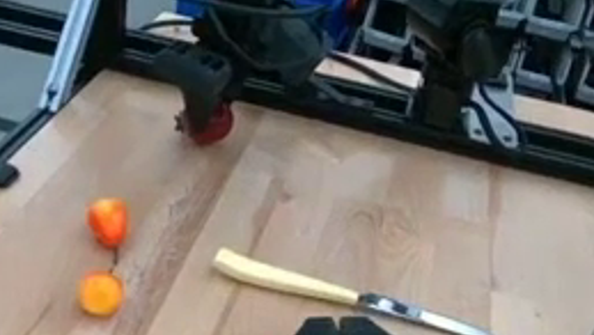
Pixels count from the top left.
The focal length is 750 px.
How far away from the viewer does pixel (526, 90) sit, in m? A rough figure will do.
2.39 metres
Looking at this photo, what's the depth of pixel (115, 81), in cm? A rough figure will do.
78 centimetres
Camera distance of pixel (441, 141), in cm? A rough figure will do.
77 centimetres
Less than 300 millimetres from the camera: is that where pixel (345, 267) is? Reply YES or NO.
NO
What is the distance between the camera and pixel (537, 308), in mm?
585 millimetres
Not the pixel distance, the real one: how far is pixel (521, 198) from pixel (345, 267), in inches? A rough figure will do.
9 inches
